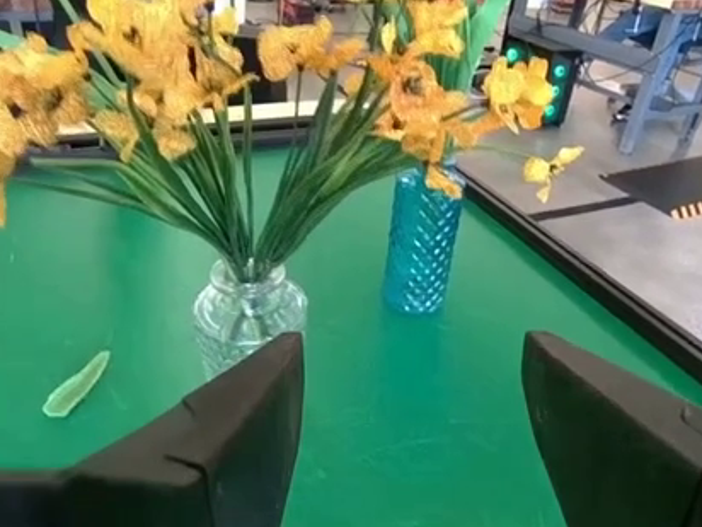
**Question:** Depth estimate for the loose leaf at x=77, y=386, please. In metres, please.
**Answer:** ~0.39 m

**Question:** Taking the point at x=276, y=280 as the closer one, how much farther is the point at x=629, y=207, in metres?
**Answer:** ~2.48 m

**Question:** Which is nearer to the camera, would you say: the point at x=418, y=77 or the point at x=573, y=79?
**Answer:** The point at x=418, y=77

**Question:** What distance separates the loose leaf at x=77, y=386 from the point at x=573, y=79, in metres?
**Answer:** ~3.87 m

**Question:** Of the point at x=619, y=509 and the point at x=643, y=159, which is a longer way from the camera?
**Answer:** The point at x=643, y=159

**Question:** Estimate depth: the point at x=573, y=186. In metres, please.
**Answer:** ~2.94 m

